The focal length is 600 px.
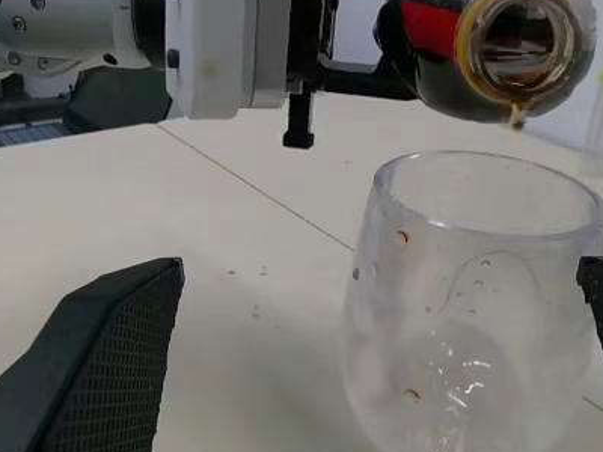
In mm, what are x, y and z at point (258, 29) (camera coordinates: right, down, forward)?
(-13, -58, 176)

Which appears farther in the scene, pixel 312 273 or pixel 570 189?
pixel 312 273

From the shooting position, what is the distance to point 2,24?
21.9 cm

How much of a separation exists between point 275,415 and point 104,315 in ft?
0.829

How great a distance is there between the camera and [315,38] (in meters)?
0.200

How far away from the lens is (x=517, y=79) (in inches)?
5.93

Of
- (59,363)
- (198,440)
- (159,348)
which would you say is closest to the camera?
(59,363)

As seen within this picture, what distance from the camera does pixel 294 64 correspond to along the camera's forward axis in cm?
20.5

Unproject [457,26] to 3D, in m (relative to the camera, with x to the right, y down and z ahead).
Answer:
(0.040, -0.052, 0.153)

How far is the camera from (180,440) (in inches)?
11.56

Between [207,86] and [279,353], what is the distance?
214 millimetres

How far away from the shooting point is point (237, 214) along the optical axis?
1.665 ft

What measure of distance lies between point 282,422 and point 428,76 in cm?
20.2

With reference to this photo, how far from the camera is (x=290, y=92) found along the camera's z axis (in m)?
0.215

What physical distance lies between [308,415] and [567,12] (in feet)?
0.773

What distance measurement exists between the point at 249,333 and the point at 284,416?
70 millimetres

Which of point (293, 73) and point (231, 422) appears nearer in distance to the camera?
point (293, 73)

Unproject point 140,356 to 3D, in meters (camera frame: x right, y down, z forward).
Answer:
(-0.022, 0.018, 0.082)

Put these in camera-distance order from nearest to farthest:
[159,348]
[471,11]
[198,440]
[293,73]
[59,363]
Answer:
1. [59,363]
2. [159,348]
3. [471,11]
4. [293,73]
5. [198,440]

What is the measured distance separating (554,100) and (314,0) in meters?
0.083

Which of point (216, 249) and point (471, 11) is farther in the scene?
point (216, 249)

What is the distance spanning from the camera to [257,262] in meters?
0.440

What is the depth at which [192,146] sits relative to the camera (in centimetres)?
65.0
